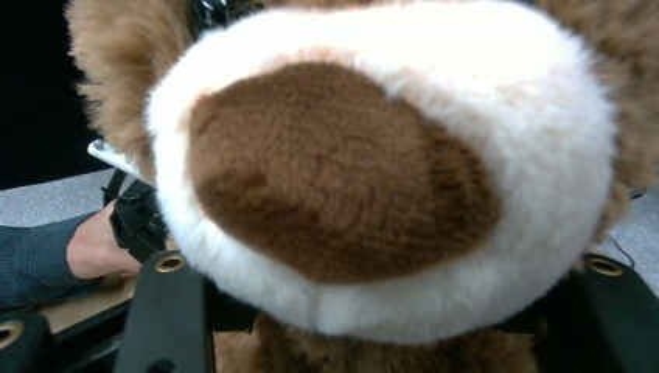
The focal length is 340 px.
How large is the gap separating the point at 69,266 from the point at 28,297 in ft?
0.205

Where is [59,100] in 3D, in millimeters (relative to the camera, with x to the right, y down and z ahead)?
(-830, -265, 1034)

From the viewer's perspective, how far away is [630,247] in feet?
3.853

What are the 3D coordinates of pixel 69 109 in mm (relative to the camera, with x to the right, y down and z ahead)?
(-823, -243, 1062)

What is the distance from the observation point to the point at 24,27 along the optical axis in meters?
0.897

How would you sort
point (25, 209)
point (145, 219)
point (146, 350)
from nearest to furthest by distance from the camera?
point (146, 350)
point (145, 219)
point (25, 209)

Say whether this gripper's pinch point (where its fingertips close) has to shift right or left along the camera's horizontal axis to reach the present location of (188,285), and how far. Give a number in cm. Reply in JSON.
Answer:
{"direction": "left", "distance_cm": 3.7}

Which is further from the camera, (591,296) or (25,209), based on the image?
(25,209)

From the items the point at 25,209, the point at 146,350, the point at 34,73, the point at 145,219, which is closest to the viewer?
the point at 146,350

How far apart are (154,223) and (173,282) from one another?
24.7 centimetres

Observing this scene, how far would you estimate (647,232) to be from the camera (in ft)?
4.006

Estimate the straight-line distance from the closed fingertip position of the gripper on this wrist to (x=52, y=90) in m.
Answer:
1.267

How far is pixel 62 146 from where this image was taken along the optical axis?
1.124 metres

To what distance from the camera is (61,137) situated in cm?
110.2

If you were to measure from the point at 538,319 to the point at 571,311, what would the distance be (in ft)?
0.039

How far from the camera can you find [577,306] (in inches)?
2.53

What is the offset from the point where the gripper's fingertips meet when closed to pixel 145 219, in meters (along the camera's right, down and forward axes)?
(-0.163, 0.022, 0.170)

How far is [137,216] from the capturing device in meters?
0.278

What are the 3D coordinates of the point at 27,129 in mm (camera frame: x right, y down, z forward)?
(-938, -175, 1043)

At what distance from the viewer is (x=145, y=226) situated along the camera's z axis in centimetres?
28.1

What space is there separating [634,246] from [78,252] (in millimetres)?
1573

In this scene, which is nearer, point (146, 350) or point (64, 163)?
point (146, 350)

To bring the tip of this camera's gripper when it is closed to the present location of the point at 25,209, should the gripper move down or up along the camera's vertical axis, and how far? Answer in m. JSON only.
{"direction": "down", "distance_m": 0.071}

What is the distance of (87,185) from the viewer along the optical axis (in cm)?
123.9

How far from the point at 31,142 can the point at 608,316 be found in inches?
56.27

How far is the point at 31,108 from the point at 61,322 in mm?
1005
